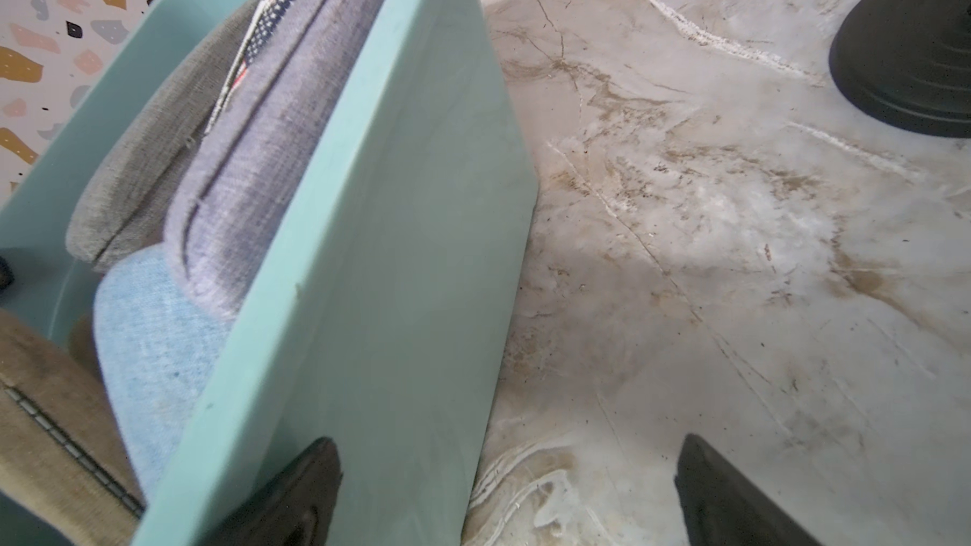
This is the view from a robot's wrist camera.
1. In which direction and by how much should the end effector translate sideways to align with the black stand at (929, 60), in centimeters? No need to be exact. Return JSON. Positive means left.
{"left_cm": -23}
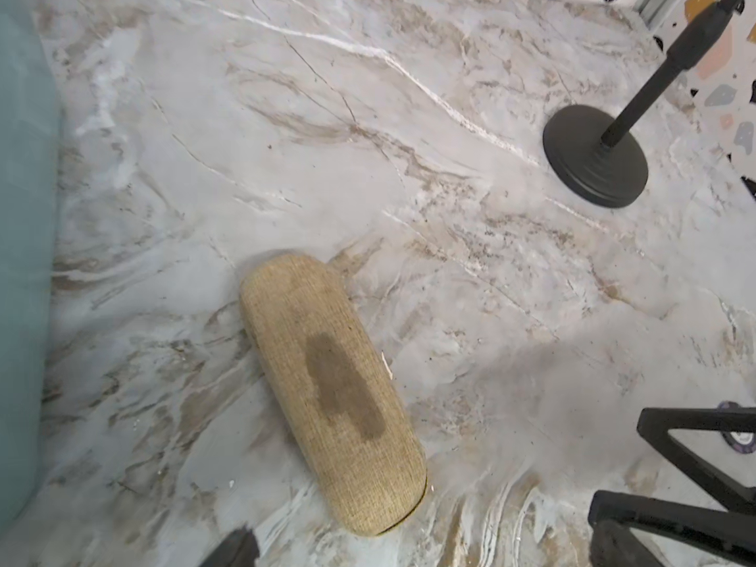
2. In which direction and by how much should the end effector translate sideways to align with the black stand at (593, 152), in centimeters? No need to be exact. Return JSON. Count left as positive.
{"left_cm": -17}
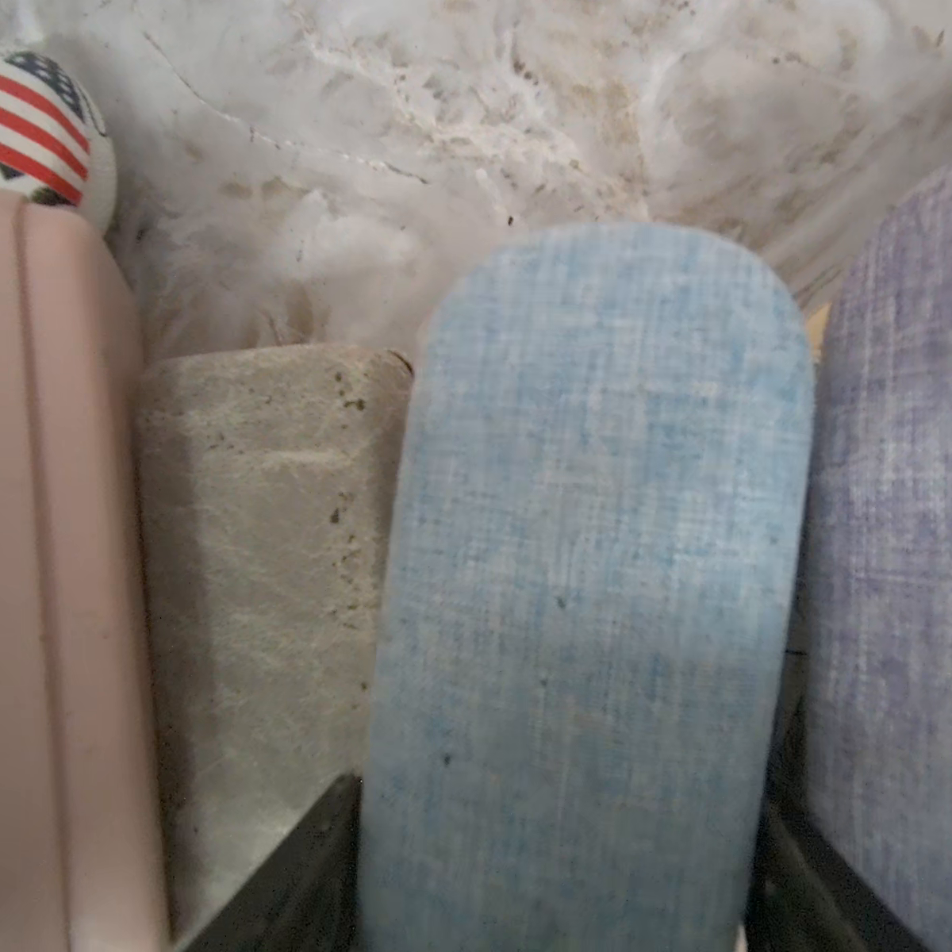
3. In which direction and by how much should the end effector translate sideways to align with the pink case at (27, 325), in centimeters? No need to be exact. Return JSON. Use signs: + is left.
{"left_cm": 10}
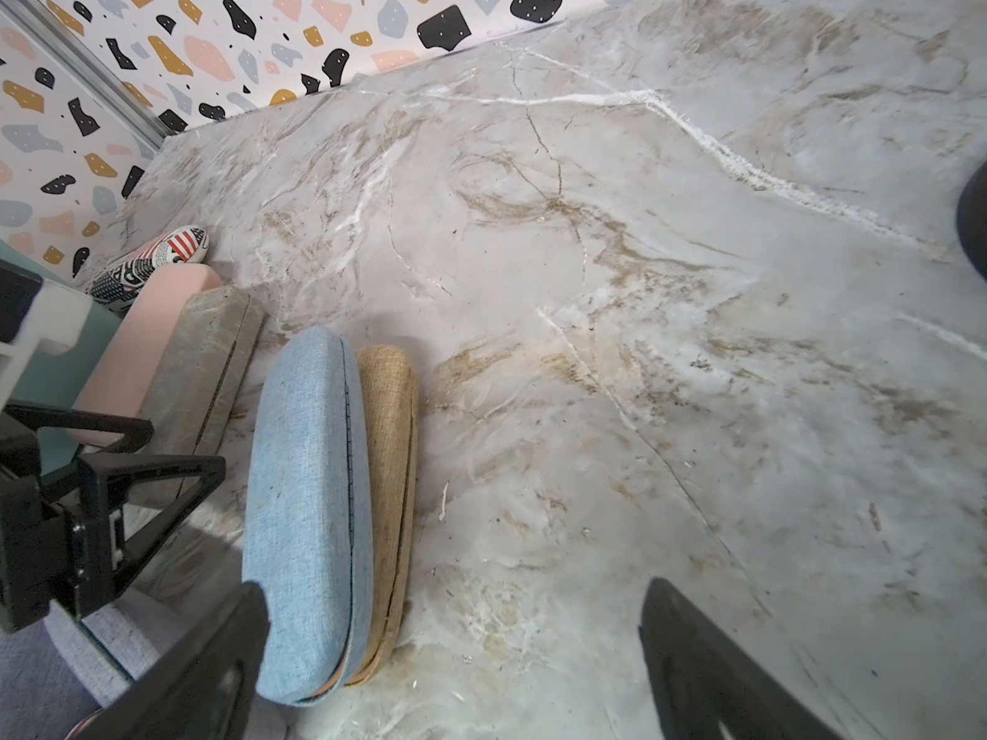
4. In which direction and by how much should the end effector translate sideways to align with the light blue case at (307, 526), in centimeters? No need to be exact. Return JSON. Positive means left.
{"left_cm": 6}
